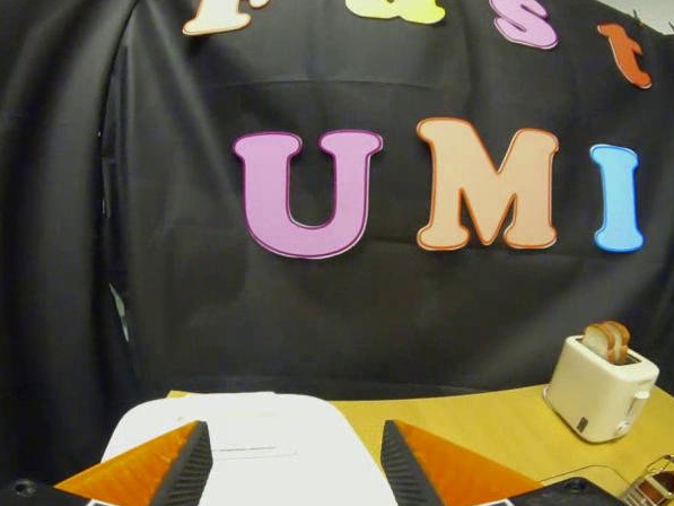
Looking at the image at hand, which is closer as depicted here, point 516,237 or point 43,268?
point 43,268

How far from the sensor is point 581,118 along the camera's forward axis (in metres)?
0.626

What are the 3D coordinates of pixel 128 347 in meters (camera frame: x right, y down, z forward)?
(-0.448, 0.230, 0.659)

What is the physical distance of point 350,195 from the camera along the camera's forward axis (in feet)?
2.226

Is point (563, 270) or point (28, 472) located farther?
point (563, 270)

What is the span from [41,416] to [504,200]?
1.008m

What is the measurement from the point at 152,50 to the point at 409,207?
70.2cm

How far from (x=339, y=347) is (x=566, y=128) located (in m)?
0.737

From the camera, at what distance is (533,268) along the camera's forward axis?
2.217 ft

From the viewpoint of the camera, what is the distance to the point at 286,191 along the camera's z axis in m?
0.690

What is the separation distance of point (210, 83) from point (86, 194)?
377 millimetres

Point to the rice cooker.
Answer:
(277, 489)

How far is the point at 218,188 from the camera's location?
0.690m

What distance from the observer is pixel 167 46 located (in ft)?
2.114

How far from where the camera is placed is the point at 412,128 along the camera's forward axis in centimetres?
65.4

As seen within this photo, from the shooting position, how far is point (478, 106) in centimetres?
64.7

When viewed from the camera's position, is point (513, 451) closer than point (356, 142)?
Yes

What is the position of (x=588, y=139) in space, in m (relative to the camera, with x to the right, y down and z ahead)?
(0.576, -0.294, 0.631)
